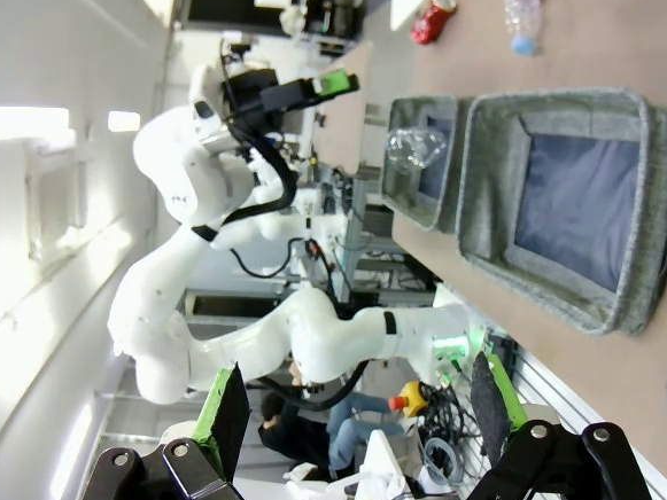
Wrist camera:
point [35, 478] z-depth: 186 centimetres
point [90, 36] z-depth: 272 centimetres
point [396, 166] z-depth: 88 centimetres
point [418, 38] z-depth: 80 centimetres
